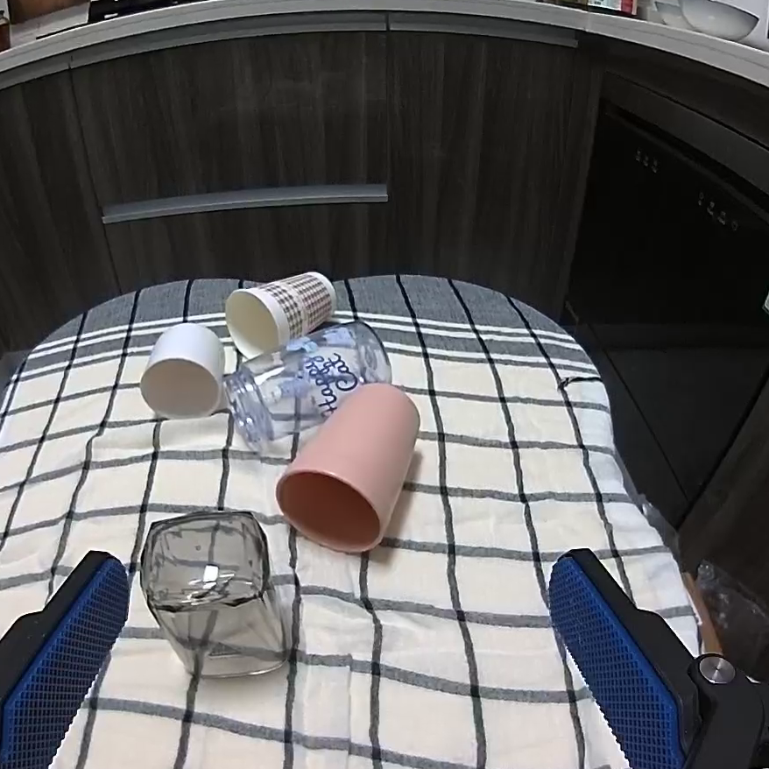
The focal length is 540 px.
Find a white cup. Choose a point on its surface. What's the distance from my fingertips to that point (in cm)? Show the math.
Where the fingertips would meet: at (343, 551), depth ≈ 12.9 cm
White cup: at (183, 380), depth ≈ 42.0 cm
Forward = object depth - fingertip depth = 42.0 - 12.9 = 29.1 cm
Right of the fingertips ≈ -12.7 cm
Down from the fingertips ≈ -5.5 cm
Distance = sqrt(forward^2 + right^2 + down^2) = sqrt(29.1^2 + (-12.7)^2 + (-5.5)^2) = 32.2 cm
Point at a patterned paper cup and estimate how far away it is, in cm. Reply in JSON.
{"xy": [282, 313], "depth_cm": 46.5}
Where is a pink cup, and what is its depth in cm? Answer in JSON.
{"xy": [351, 463], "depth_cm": 31.8}
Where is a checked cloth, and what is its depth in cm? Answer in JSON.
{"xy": [330, 722], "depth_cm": 26.1}
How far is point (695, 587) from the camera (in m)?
0.571
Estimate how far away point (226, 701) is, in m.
0.270
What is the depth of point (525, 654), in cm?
28.5
